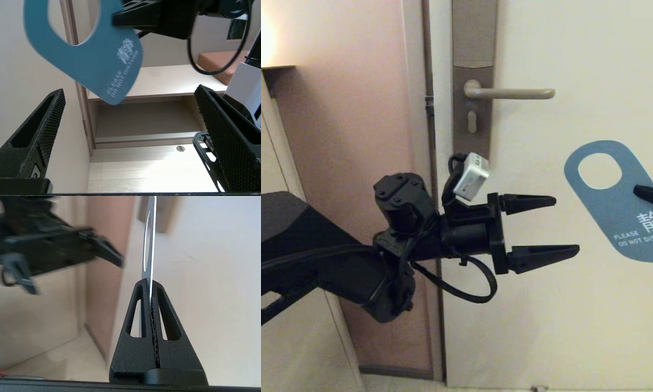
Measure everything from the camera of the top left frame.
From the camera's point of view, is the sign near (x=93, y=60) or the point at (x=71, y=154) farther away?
The point at (x=71, y=154) sits farther back.
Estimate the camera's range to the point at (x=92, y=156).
Approximately 1117 millimeters.
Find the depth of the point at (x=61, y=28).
Around 682 millimeters.
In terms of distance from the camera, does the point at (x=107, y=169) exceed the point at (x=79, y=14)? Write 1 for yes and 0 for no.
1
